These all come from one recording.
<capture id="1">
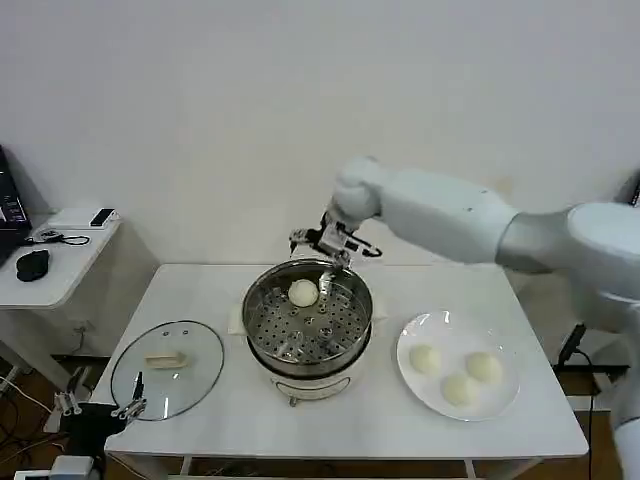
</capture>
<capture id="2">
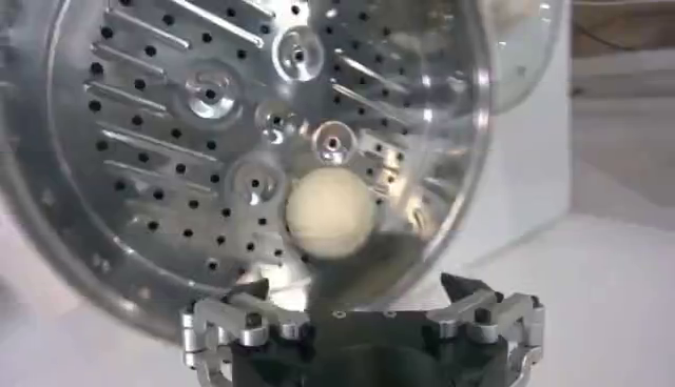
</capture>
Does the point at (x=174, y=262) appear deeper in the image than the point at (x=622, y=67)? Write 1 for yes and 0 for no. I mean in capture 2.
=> 0
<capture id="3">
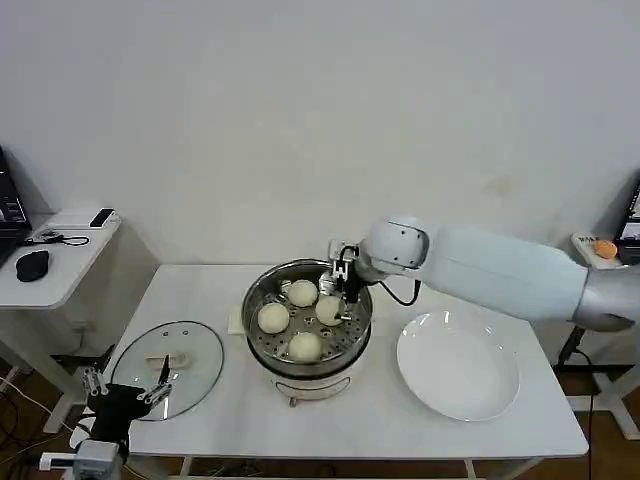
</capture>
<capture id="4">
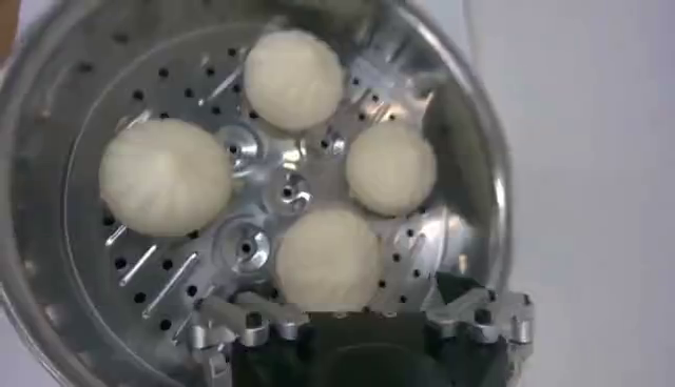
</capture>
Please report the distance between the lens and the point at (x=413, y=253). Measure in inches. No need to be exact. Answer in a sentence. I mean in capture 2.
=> It's about 11 inches away.
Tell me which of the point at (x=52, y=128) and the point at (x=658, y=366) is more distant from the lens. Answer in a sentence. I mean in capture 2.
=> The point at (x=658, y=366) is further.
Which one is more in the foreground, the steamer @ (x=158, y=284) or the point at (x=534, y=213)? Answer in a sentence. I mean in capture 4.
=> I'd say the steamer @ (x=158, y=284).
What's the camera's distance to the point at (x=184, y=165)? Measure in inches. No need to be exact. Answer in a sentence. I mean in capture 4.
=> I'd estimate 8 inches.
